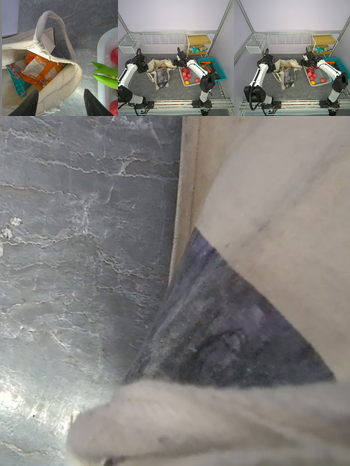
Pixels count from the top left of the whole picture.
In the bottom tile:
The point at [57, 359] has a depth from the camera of 258 mm.
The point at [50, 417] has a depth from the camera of 263 mm.
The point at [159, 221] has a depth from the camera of 259 mm.
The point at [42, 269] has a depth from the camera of 246 mm.
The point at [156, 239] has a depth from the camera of 261 mm.
